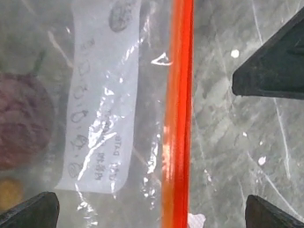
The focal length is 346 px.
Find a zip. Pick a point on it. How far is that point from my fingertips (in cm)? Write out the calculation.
Where the fingertips would meet: pixel (167, 204), depth ~ 14.9 cm
Zip: pixel (175, 167), depth ~ 19.9 cm
Ahead = object depth - fingertip depth = 19.9 - 14.9 = 5.0 cm
Right of the fingertips ~ 0.5 cm
Down from the fingertips ~ -1.5 cm
Total distance = sqrt(ahead**2 + right**2 + down**2) = sqrt(5.0**2 + 0.5**2 + (-1.5)**2) = 5.2 cm
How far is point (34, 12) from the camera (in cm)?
24.7
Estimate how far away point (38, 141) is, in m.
0.224
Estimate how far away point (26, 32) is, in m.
0.246
